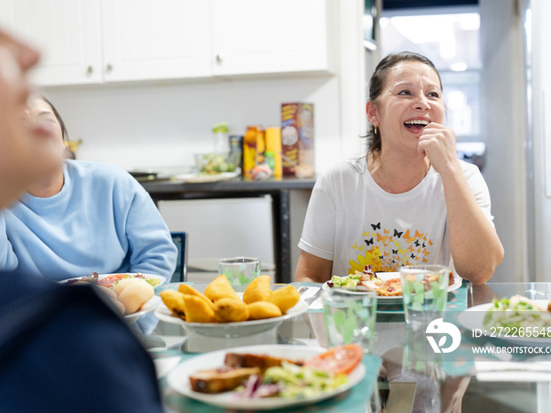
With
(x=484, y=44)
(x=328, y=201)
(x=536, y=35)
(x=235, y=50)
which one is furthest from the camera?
(x=484, y=44)

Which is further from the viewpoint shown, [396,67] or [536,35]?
[536,35]

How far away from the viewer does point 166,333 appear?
106 cm

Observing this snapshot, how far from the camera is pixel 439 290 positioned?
1092mm

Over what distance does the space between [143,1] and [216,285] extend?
8.95ft

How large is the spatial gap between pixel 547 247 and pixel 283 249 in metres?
1.23

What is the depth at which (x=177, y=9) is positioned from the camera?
3.39m

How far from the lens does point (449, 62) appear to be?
6.08 m

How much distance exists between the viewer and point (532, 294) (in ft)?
4.24

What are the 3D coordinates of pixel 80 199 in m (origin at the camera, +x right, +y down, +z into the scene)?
(-0.56, -0.02, 1.75)

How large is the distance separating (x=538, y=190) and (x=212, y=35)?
187 cm

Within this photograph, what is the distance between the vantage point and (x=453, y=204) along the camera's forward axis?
163 centimetres

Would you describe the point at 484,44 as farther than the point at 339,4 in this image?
Yes

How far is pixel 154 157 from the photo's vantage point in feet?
12.6

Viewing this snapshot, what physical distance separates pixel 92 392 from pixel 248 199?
2639 millimetres

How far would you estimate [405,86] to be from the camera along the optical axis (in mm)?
1842

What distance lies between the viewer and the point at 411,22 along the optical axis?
621 centimetres

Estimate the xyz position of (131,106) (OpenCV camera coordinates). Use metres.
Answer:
(-0.91, -0.63, 3.83)

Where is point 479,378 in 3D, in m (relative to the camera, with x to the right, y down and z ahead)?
(0.29, 0.24, 0.85)

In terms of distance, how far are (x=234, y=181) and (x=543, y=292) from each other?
1996 millimetres

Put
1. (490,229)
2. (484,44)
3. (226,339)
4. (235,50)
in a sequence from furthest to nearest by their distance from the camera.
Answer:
(484,44) → (235,50) → (490,229) → (226,339)

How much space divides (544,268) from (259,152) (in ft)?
5.24

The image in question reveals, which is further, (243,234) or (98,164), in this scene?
(243,234)
